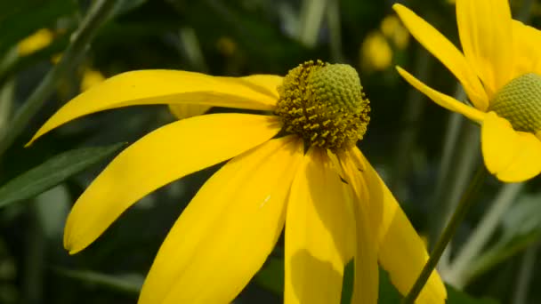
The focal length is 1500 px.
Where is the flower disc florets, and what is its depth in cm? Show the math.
Location: (324, 105)
Edges: (284, 77), (364, 133)
Size in pixels = sqrt((364 - 284)^2 + (133 - 77)^2) = 98 px
Real size: about 2.1 cm
Depth = focal length * real size / size in pixels = 1500 * 2.1 / 98 = 32.1 cm
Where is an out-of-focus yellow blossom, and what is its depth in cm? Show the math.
Location: (375, 52)
Edges: (374, 31), (376, 70)
Size in pixels = sqrt((376 - 374)^2 + (70 - 31)^2) = 39 px
Real size: about 1.7 cm
Depth = focal length * real size / size in pixels = 1500 * 1.7 / 39 = 65.4 cm
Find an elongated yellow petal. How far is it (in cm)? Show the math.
Location: (167, 93)
Edges: (37, 131), (274, 84)
Size in pixels = sqrt((274 - 37)^2 + (131 - 84)^2) = 242 px
Real size: about 4.8 cm
Depth = focal length * real size / size in pixels = 1500 * 4.8 / 242 = 29.8 cm
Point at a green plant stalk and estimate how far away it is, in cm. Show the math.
Location: (482, 234)
Edges: (450, 283), (515, 183)
Size in pixels = sqrt((515 - 450)^2 + (283 - 183)^2) = 119 px
Real size: about 3.4 cm
Depth = focal length * real size / size in pixels = 1500 * 3.4 / 119 = 42.9 cm
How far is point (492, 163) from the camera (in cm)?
26.4
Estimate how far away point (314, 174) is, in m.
0.304
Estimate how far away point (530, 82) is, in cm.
30.7
